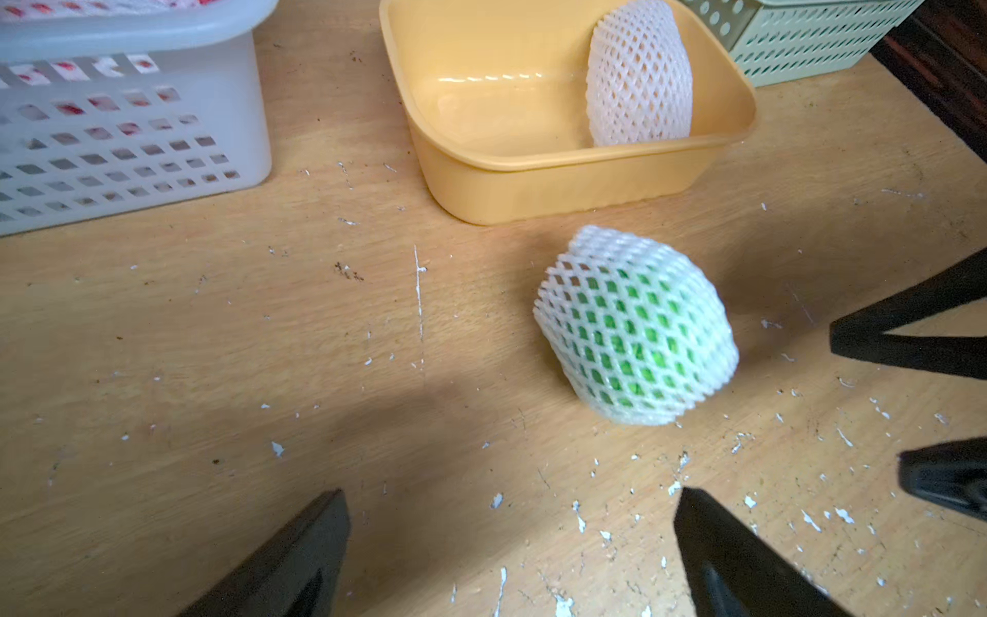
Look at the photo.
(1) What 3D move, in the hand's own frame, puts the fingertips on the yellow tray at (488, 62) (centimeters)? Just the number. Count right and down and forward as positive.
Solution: [-1.3, -12.9, 26.2]
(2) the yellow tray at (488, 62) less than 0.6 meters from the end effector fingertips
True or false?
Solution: True
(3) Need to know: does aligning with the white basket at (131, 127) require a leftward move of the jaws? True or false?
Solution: True
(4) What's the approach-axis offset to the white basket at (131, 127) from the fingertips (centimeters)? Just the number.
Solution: 10.1
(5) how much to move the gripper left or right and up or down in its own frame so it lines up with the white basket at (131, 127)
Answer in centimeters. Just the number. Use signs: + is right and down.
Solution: [-15.8, -8.8]
